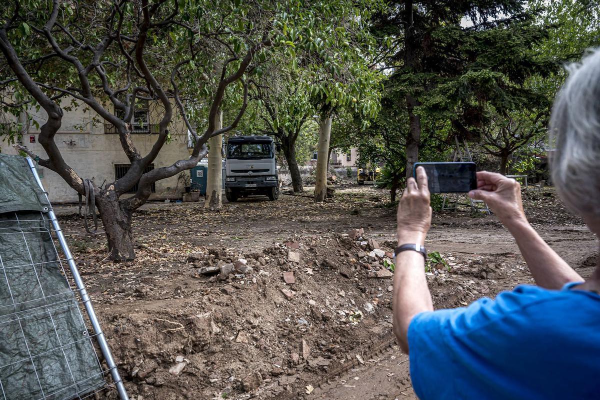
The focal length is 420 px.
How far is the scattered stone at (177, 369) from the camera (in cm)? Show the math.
Edge pixels: (183, 361), (172, 375)
Actual size ≈ 15.8 cm
Size in the image = √((183 - 172)² + (375 - 361)²) = 18 px
Depth = focal length · actual size / size in the image = 420 · 15.8 / 18 = 368.7 cm
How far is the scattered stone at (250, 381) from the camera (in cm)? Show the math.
Edge pixels: (241, 388), (261, 376)
Actual size ≈ 20.6 cm
Size in the image = √((261 - 241)² + (388 - 376)²) = 23 px
Depth = focal length · actual size / size in the image = 420 · 20.6 / 23 = 376.2 cm
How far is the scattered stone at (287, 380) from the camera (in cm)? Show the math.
Edge pixels: (278, 380), (298, 376)
Actual size ≈ 18.6 cm
Size in the image = √((298 - 278)² + (380 - 376)²) = 20 px
Depth = focal length · actual size / size in the image = 420 · 18.6 / 20 = 390.6 cm
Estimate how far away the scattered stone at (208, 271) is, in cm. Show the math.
Edge pixels: (198, 271), (220, 269)
Actual size ≈ 29.0 cm
Size in the image = √((220 - 198)² + (271 - 269)²) = 22 px
Depth = focal length · actual size / size in the image = 420 · 29.0 / 22 = 553.6 cm
